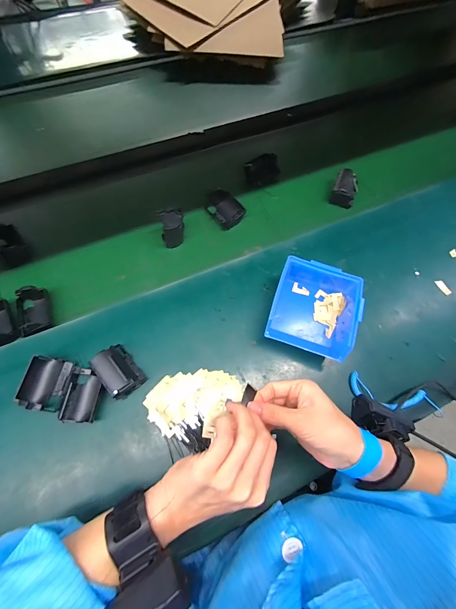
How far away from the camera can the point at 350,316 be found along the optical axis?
427mm

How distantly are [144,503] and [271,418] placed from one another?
0.137 m

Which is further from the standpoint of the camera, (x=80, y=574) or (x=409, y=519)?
(x=409, y=519)

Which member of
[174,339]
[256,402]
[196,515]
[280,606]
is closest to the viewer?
[280,606]

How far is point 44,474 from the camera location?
0.370 metres

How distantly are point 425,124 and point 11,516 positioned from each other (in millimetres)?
1375

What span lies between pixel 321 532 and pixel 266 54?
94.3cm

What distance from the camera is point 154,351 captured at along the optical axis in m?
0.438

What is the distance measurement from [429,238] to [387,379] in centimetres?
30.1

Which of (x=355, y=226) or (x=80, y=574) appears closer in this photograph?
(x=80, y=574)

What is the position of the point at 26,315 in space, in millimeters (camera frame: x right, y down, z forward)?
(-323, 17, 450)

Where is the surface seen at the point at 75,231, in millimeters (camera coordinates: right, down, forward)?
(-370, -178, 680)

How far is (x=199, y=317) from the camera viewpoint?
1.501ft

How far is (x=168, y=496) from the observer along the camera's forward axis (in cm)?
24.2

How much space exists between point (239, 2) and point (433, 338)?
3.242 ft

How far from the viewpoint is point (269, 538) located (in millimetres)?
270

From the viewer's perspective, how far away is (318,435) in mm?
276

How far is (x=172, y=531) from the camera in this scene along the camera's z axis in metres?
0.236

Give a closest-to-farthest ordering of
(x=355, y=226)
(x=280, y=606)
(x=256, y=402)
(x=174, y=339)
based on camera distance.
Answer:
1. (x=280, y=606)
2. (x=256, y=402)
3. (x=174, y=339)
4. (x=355, y=226)

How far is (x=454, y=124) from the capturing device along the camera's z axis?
818mm

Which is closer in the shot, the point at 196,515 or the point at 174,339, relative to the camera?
the point at 196,515

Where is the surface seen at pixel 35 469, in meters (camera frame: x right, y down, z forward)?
(-0.256, 0.220, 0.373)

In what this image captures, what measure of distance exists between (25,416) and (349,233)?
604 mm
